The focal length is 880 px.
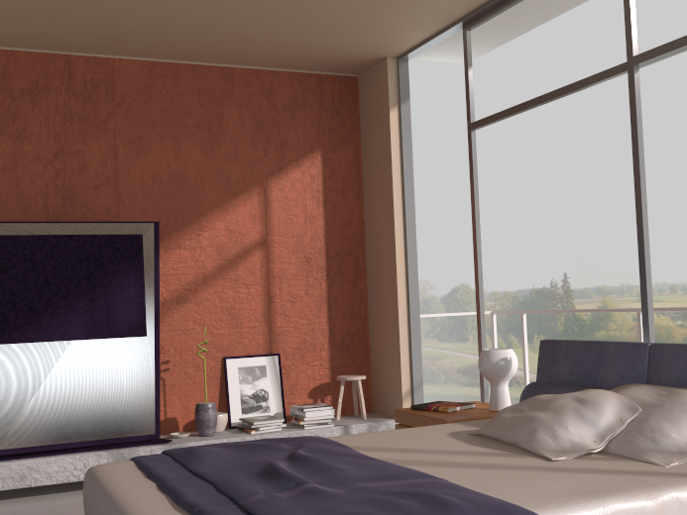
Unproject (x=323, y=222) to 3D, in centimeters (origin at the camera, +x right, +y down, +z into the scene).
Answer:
(-16, -29, 735)

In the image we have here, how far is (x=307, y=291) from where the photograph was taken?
286 inches

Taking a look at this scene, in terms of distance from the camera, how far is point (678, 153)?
877 inches

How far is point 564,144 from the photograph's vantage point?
75.9 ft

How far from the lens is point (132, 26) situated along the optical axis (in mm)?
6096

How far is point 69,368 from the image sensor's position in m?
6.08

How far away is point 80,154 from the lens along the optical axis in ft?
21.8

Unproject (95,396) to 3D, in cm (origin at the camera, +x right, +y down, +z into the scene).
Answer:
(-170, 95, 612)

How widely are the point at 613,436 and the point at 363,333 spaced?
415 centimetres

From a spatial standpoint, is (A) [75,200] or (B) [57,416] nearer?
(B) [57,416]

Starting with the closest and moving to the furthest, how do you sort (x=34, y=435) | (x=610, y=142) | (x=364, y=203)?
(x=34, y=435) < (x=364, y=203) < (x=610, y=142)

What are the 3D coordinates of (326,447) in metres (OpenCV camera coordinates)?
(-0.07, 0.80, 3.71)

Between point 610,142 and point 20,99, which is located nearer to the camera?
point 20,99

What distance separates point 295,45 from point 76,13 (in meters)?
1.61

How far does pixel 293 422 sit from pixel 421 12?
10.5 feet

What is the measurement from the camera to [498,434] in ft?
12.2

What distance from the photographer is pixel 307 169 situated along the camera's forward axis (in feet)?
24.0

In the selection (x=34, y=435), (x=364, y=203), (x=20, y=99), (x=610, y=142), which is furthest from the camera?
(x=610, y=142)

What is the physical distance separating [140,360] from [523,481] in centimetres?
390

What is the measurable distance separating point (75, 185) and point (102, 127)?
0.49 meters

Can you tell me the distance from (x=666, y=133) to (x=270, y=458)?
21194 mm

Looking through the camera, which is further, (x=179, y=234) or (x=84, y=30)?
(x=179, y=234)

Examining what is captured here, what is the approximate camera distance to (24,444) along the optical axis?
591 centimetres
